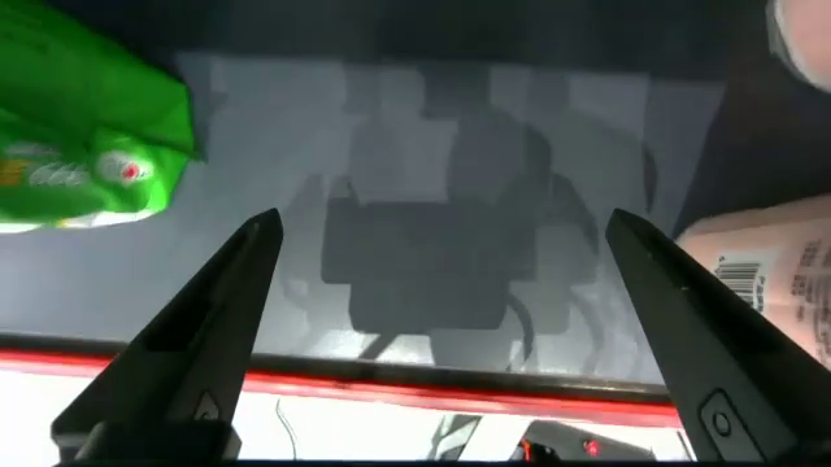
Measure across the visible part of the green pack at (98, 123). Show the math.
True span: about 7.0 cm
Endpoints: (98, 34), (98, 226)
Apparent span = 226 - 34 = 192 px
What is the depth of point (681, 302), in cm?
9.0
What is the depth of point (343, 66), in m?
0.188
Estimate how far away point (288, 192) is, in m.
0.186
